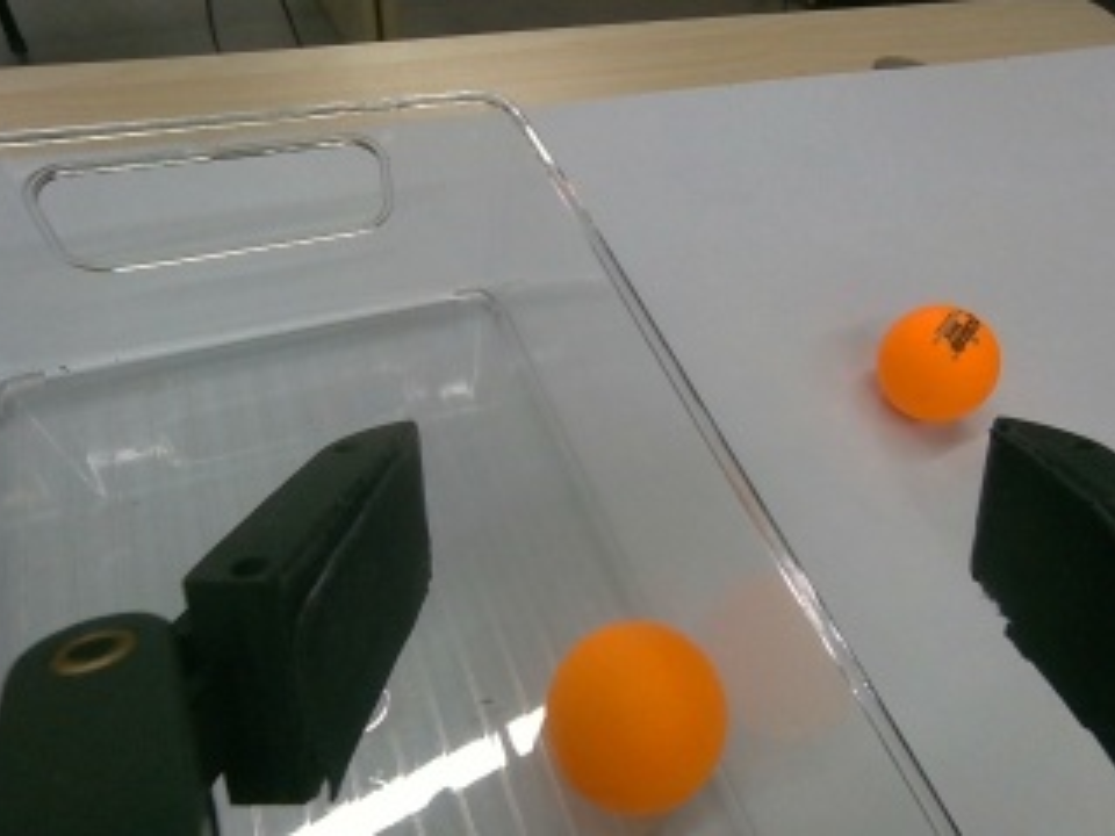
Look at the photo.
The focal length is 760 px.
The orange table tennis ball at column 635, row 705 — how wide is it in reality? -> About 41 mm.
